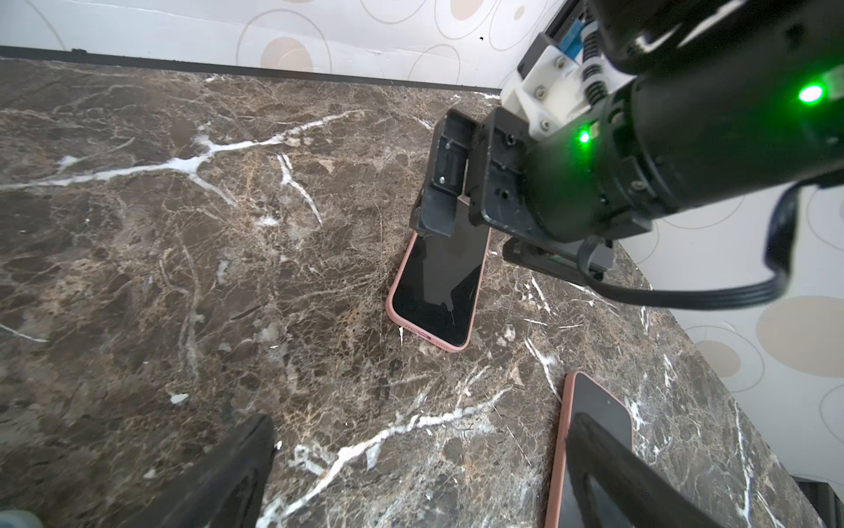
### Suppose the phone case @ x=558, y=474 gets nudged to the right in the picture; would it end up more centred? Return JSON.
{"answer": "no"}

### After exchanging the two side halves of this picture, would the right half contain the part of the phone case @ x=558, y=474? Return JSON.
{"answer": "no"}

